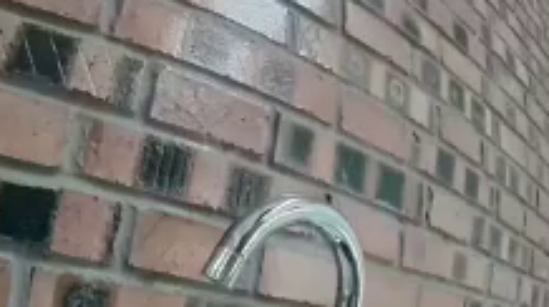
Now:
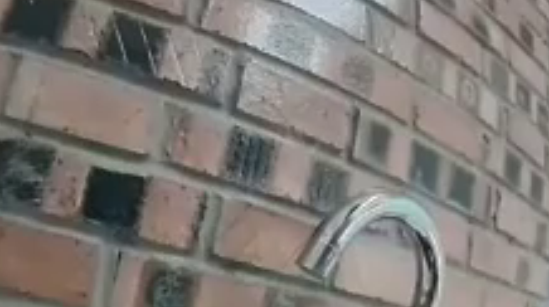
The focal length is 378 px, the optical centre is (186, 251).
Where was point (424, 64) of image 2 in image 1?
[350, 65]
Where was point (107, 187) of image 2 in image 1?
[17, 202]
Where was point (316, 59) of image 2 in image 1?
[234, 63]
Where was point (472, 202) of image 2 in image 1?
[402, 201]
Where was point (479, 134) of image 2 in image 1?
[409, 133]
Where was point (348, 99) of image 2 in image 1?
[268, 103]
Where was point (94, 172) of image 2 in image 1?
[3, 187]
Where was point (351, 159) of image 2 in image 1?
[272, 164]
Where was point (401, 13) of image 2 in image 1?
[326, 15]
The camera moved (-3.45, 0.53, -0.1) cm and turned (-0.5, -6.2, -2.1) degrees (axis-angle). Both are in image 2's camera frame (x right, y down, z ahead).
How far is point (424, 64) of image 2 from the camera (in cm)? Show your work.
In image 1: (350, 65)
Lens distortion: too large to triangulate
Estimated depth ≈ 35.8 cm
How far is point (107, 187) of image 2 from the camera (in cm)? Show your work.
In image 1: (17, 202)
Lens distortion: too large to triangulate
Estimated depth ≈ 27.6 cm
